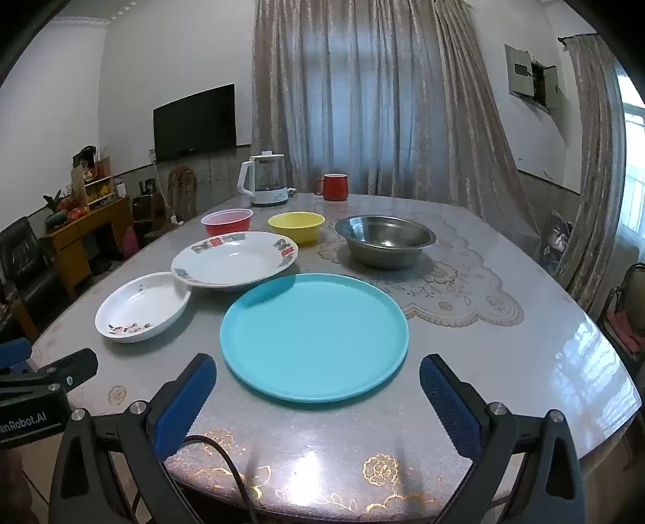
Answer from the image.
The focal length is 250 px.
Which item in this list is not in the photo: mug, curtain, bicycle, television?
Bicycle

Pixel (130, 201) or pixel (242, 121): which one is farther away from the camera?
Pixel (130, 201)

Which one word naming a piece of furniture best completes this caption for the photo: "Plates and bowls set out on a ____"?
Table

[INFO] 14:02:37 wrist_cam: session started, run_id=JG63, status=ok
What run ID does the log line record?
JG63

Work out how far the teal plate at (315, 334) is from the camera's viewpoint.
Around 26.1 centimetres

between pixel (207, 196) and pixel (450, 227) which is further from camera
Pixel (207, 196)

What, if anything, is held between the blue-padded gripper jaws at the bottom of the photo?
The gripper jaws are open and hold nothing.

